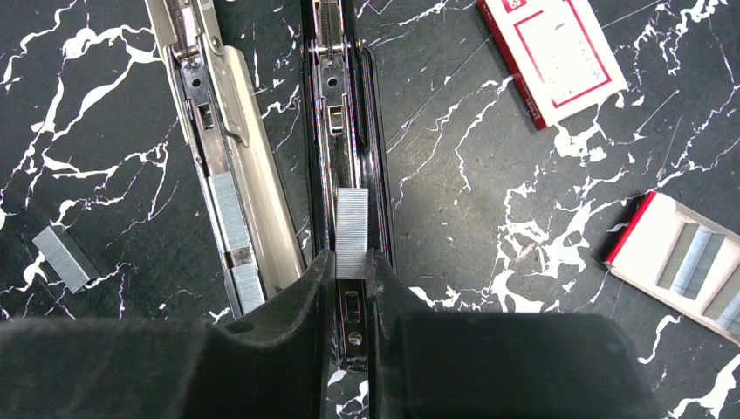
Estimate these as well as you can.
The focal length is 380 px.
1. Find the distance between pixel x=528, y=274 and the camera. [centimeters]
18.2 cm
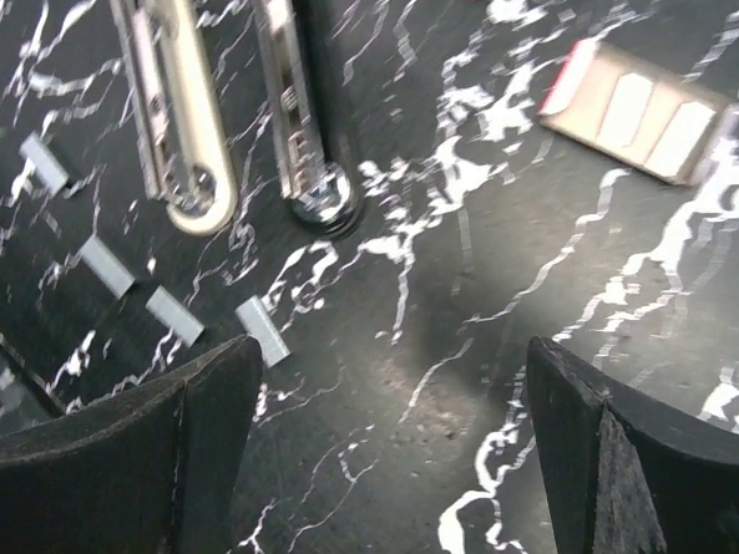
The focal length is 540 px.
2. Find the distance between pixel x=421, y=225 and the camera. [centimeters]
26.4 cm
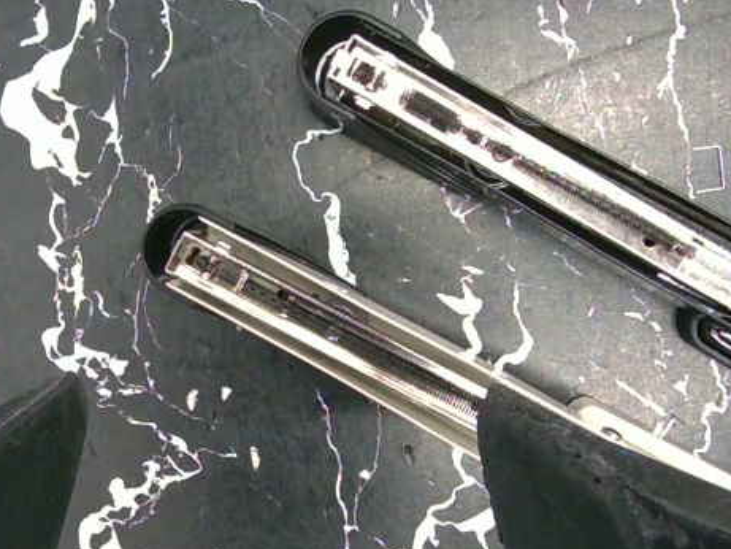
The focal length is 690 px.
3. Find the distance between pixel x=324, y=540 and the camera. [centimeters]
22.7 cm
